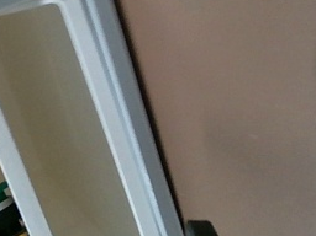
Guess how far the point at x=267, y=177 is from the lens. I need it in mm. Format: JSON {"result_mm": 224}
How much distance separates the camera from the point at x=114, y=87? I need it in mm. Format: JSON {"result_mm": 291}
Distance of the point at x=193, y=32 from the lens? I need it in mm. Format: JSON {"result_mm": 222}
